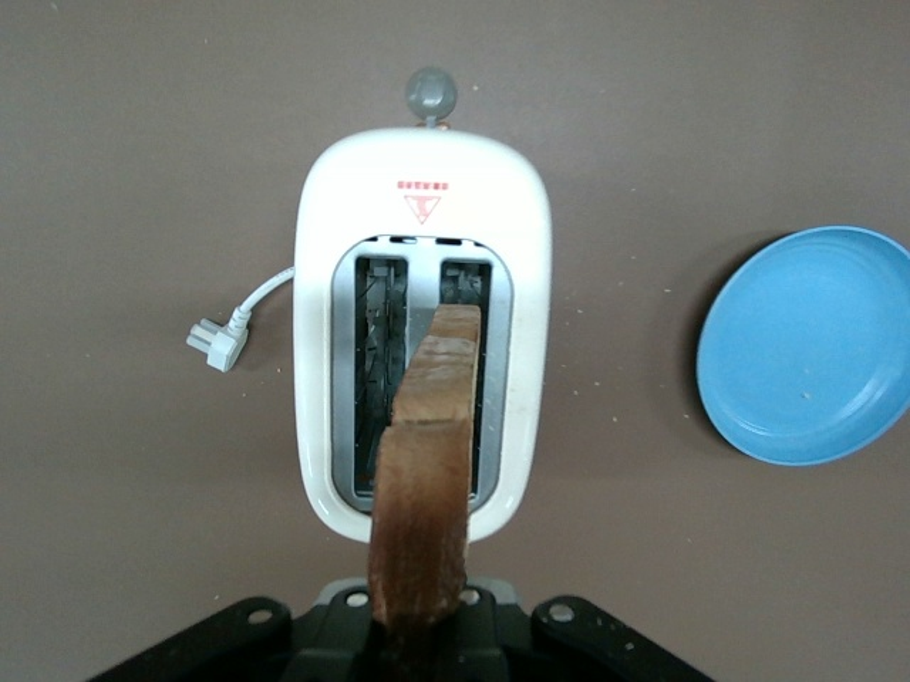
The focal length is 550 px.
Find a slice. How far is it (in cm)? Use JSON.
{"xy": [428, 471], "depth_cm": 12.1}
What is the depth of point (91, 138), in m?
0.386
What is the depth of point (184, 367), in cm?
43.0
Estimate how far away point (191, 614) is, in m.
0.486
